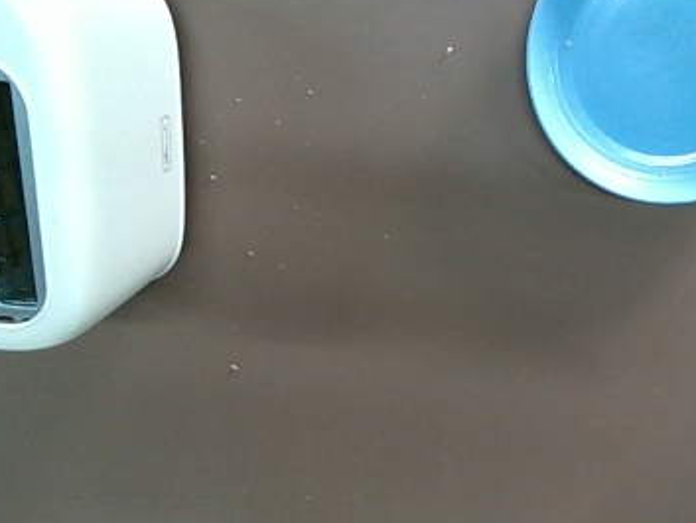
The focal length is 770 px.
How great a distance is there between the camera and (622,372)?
1.905 ft

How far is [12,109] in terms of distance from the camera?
439mm

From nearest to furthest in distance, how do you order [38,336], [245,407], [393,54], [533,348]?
[38,336]
[393,54]
[533,348]
[245,407]

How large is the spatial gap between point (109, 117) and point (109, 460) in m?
0.358

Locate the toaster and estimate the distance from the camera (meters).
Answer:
(12,172), 0.453 meters

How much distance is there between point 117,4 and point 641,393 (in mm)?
464

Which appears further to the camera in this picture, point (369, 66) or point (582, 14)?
point (369, 66)

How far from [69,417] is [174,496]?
11.4 cm

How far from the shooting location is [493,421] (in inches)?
24.21

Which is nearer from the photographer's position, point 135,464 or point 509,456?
point 509,456

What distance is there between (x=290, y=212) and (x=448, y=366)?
0.173 meters

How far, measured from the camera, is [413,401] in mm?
622

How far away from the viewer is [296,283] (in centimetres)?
60.5

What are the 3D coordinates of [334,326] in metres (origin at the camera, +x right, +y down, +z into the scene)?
(-0.010, 0.052, 0.612)

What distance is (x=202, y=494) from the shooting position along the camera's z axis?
69.0cm

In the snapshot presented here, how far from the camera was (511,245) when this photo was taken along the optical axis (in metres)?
0.564

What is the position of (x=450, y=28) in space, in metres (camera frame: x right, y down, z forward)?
(0.071, -0.159, 0.522)

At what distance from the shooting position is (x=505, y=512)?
64.1cm
